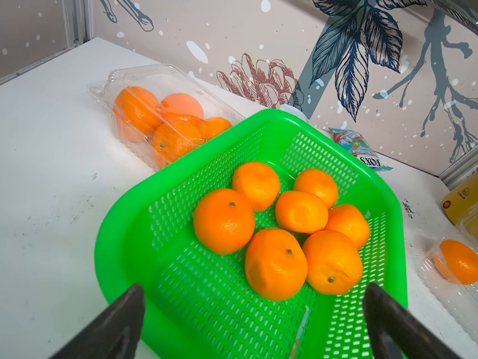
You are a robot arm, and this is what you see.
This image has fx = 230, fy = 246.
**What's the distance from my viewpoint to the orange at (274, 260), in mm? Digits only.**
247

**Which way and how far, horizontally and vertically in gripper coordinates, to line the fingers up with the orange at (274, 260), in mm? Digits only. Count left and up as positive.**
[-25, -109]

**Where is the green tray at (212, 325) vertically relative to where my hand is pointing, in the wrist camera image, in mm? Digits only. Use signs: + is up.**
-156

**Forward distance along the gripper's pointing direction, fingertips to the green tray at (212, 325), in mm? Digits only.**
76

